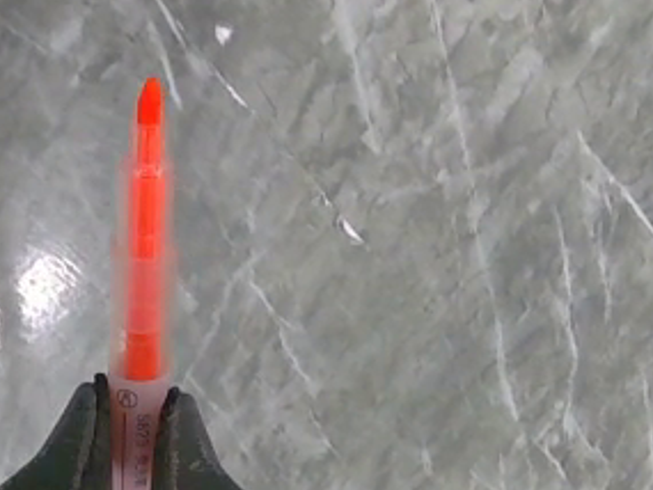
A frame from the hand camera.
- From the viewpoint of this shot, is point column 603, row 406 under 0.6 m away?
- Yep
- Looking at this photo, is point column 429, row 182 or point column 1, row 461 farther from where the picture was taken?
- Point column 429, row 182
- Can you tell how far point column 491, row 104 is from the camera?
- 0.291 m
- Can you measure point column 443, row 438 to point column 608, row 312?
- 0.074 m
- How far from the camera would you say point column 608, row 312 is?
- 0.334 m
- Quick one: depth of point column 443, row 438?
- 0.316 m
